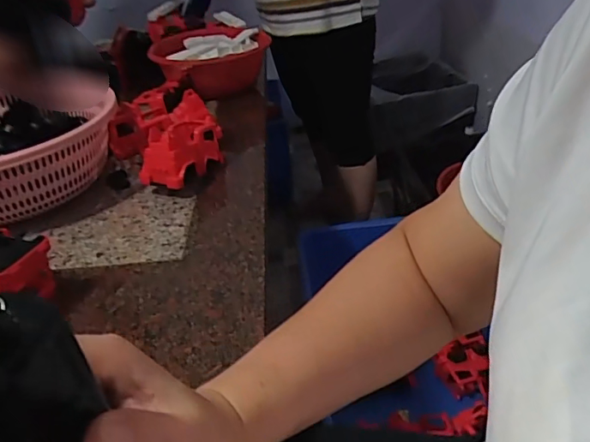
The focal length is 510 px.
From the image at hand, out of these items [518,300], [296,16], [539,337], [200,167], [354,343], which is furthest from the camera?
[296,16]

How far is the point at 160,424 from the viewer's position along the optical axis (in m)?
0.17

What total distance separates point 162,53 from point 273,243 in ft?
3.32

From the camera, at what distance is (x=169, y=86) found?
1.12 m

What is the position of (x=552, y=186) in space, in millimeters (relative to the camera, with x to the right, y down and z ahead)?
(105, -14, 210)

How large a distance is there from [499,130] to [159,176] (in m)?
0.67

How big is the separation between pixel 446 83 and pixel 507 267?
1.97 meters

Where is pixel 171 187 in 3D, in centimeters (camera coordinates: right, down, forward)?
(-20.1, -5.5, 83.3)

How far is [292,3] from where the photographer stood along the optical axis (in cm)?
133.0

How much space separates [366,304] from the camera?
32.5cm

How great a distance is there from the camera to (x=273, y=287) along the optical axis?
5.890 ft

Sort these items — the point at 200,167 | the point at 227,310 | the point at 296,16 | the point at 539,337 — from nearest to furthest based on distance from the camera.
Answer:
the point at 539,337
the point at 227,310
the point at 200,167
the point at 296,16

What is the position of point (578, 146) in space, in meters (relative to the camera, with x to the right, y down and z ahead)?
(0.110, -0.029, 0.200)

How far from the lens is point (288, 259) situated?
185.5cm

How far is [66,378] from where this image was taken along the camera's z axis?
15.4 cm

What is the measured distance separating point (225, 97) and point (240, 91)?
41mm

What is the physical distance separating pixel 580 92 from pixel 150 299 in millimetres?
551

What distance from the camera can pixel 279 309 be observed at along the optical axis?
5.835 feet

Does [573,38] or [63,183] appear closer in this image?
[573,38]

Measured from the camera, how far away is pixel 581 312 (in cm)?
18.0

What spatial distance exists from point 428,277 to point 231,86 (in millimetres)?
1062

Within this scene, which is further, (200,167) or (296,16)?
(296,16)

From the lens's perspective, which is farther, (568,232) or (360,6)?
(360,6)
